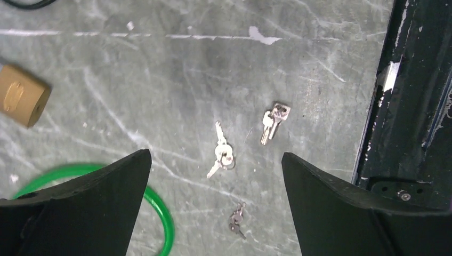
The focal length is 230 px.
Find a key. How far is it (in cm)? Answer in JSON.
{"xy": [267, 121], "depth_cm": 25.9}
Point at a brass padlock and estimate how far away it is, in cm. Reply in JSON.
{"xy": [24, 92], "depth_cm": 24.6}
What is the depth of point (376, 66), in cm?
23.4
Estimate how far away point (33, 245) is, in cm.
6.2
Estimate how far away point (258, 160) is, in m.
0.275
